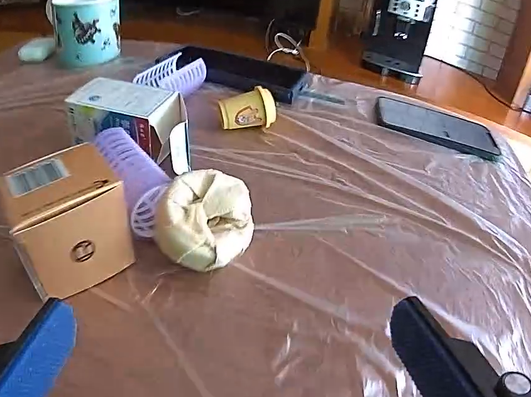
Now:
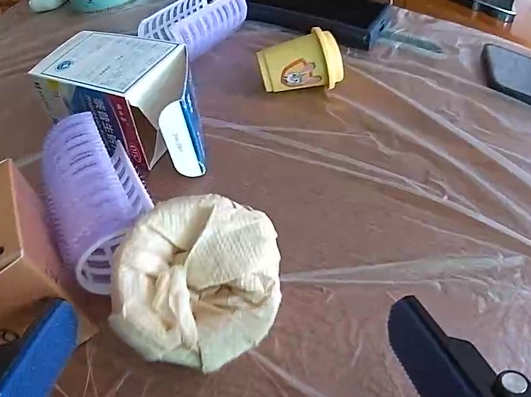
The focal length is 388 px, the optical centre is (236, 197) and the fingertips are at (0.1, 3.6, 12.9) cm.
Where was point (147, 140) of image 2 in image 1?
[155, 149]
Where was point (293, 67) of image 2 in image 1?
[243, 112]
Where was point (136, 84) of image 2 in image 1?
[154, 112]
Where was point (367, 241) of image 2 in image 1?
[299, 209]
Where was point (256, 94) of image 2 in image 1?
[216, 130]
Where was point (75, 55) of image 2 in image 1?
[100, 92]
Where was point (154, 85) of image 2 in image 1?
[165, 114]
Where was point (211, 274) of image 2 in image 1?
[216, 208]
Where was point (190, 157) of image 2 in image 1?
[183, 161]
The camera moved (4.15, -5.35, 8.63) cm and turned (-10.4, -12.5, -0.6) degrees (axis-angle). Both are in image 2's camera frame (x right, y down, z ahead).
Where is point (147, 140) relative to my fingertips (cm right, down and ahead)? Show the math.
Match in image 1: (155, 149)
Lens distortion: small
With the camera's turn undone = (155, 149) rotated by (10.4, 12.5, 0.6) degrees = (240, 76)
Parallax in x = 240 - 147 = 93 px
Pixels from centre = 240 - 236 = 4 px
Depth = (focal length × move right - pixels from centre × move ahead) / parallax = (388 × 4.15 - 4 × 8.63) / 93 = (1610.2 - 34.52) / 93 = 1575.68 / 93 = 16.9 cm
Right of the camera = (x - centre x) × depth / focal length = (147 - 236) × 16.9 / 388 = -3.9 cm
Down from the camera = (y - centre y) × depth / focal length = (140 - 197) × 16.9 / 388 = -2.5 cm
Offset = (right, down, depth) - fingertips = (-3.9, -2.5, 16.9) - (0.1, 3.6, 12.9) = (-4.0, -6.1, 4.0) cm
Would closing now pinch that exact spot? no
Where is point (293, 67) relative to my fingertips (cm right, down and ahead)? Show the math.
Match in image 1: (243, 112)
Lens distortion: small
With the camera's turn undone = (243, 112) rotated by (10.4, 12.5, 0.6) degrees = (334, 31)
Parallax in x = 334 - 293 = 41 px
Pixels from centre = 334 - 236 = 98 px
Depth = (focal length × move right - pixels from centre × move ahead) / parallax = (388 × 4.15 - 98 × 8.63) / 41 = (1610.2 - 845.74) / 41 = 764.46 / 41 = 18.6 cm
Right of the camera ≈ 2.9 cm
Down from the camera ≈ -6.6 cm
Offset = (right, down, depth) - fingertips = (2.9, -6.6, 18.6) - (0.1, 3.6, 12.9) = (2.8, -10.2, 5.7) cm
Would closing now pinch that exact spot? no
